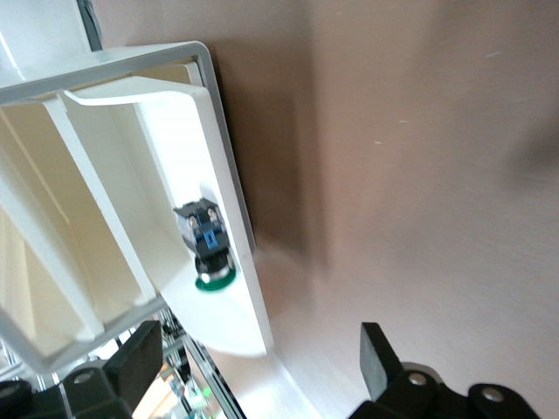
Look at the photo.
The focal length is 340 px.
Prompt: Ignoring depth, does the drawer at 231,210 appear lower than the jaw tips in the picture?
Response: no

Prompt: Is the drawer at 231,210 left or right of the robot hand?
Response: left

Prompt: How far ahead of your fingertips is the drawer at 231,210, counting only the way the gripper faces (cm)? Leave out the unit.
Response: 9.6

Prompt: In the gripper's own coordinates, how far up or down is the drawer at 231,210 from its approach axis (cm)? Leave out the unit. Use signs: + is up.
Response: +5.6

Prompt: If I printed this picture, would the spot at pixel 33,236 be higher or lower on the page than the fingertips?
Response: higher

